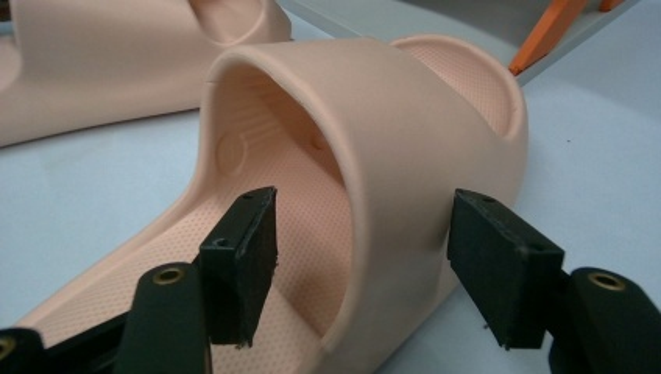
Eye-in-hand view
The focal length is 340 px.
Checking: how far is point <24, 242> from my camera right now?
=> 0.165m or so.
How much farther into the scene does point <123, 80> lie than point <268, 159>?
=> 0.048m behind.
For this image, determine the depth of point <507, 52>.
=> 0.215m, roughly.
Can you tell if the strap at <388, 148> is closer to the camera than point <552, 198>? Yes or no?
=> Yes
how far away is the strap at <388, 148> from point <24, 242>
=> Best guess: 0.185m.
Measure the straight-line distance from point <569, 114> to point <515, 298>.
=> Around 0.173m, point to point.
